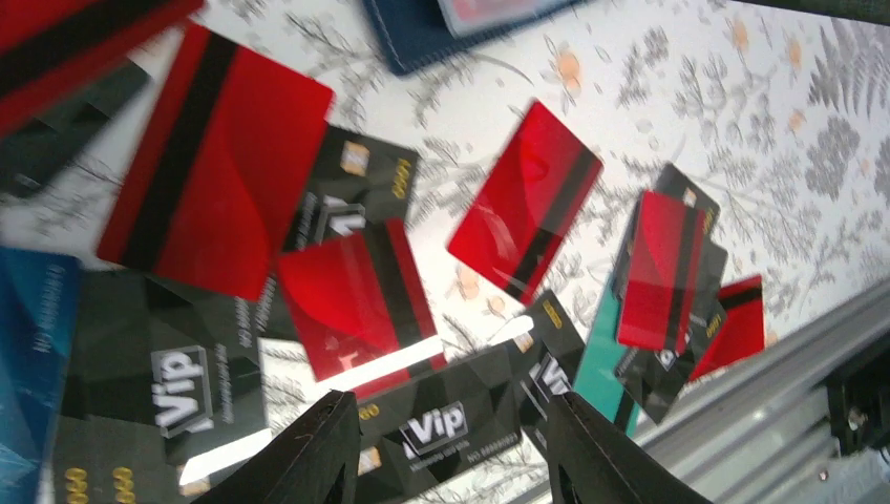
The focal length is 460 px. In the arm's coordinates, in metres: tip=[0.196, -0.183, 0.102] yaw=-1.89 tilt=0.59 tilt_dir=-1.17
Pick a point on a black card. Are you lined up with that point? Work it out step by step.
Black card: pixel (477, 403)
Where the gripper would land: (347, 325)
Offset right in the image: about 0.060 m
Offset up in the image: about -0.043 m
Image right, in the arm's axes = (cos(yaw), sin(yaw)) = (cos(-1.89), sin(-1.89)) = (-0.314, -0.949)
Image up, in the arm's axes = (-sin(yaw), cos(yaw)) = (0.949, -0.314)
Move = offset right * image right + offset up * image up = 0.060 * (-0.314, -0.949) + (-0.043) * (0.949, -0.314) = (-0.060, -0.043) m
Target = tip + move = (0.196, -0.183) + (-0.060, -0.043) = (0.136, -0.226) m
Distance to move = sqrt((-0.060)^2 + (-0.043)^2) = 0.074 m
Lined up (within 0.02 m)? 0.074 >= 0.02, so no
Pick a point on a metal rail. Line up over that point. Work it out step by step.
Metal rail: pixel (756, 390)
Where the gripper would land: (347, 325)
Offset right in the image: about 0.276 m
Offset up in the image: about -0.075 m
Image right, in the arm's axes = (cos(yaw), sin(yaw)) = (cos(-1.89), sin(-1.89)) = (-0.314, -0.949)
Image up, in the arm's axes = (-sin(yaw), cos(yaw)) = (0.949, -0.314)
Move = offset right * image right + offset up * image up = 0.276 * (-0.314, -0.949) + (-0.075) * (0.949, -0.314) = (-0.158, -0.238) m
Target = tip + move = (0.196, -0.183) + (-0.158, -0.238) = (0.038, -0.421) m
Distance to move = sqrt((-0.158)^2 + (-0.238)^2) = 0.286 m
Lined up before moving (within 0.02 m)? 0.286 >= 0.02, so no
